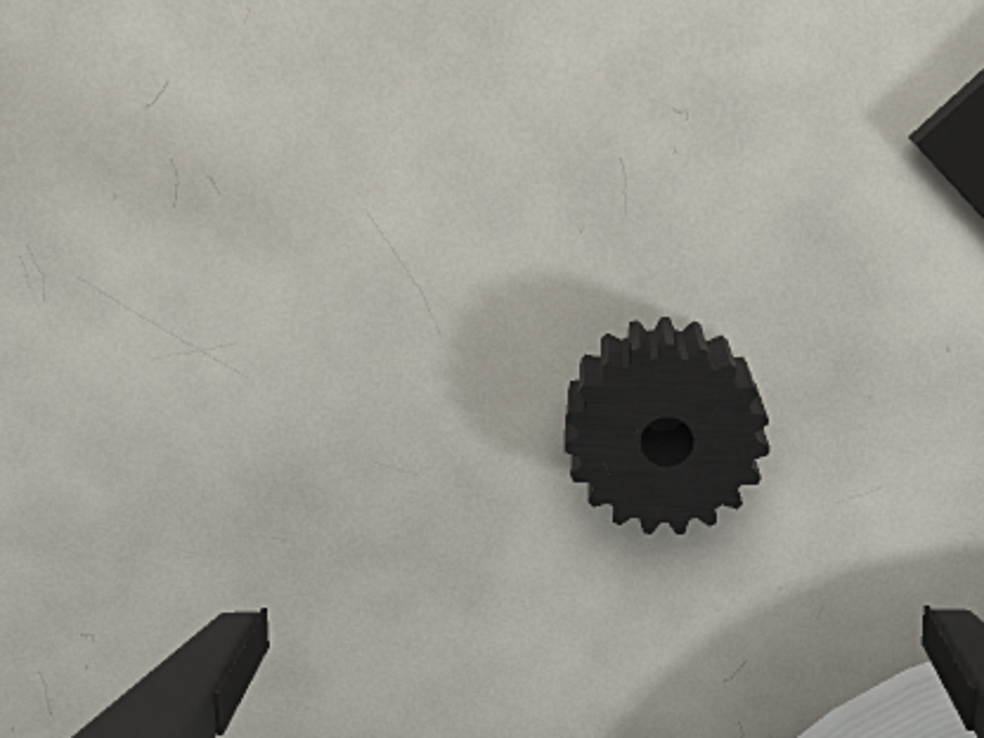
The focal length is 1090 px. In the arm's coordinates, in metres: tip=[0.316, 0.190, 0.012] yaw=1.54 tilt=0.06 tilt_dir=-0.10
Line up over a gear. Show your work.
Gear: at (677, 455)
Going straight down, the gripper lands at: (596, 467)
Offset right in the image ≈ 0.016 m
Offset up in the image ≈ 0.000 m
Image right, in the arm's axes = (cos(yaw), sin(yaw)) = (cos(1.54), sin(1.54)) = (0.031, 1.000)
Image up, in the arm's axes = (-sin(yaw), cos(yaw)) = (-1.000, 0.031)
Move = offset right · image right + offset up · image up = 0.016 · (0.031, 1.000) + 0.000 · (-1.000, 0.031) = (0.000, 0.016) m
Goal = tip + move = (0.316, 0.190) + (0.000, 0.016) = (0.316, 0.206) m
Distance to move = √(0.000² + 0.016²) = 0.016 m
Lined up to begin with (within 0.02 m)? 0.016 < 0.02, so yes
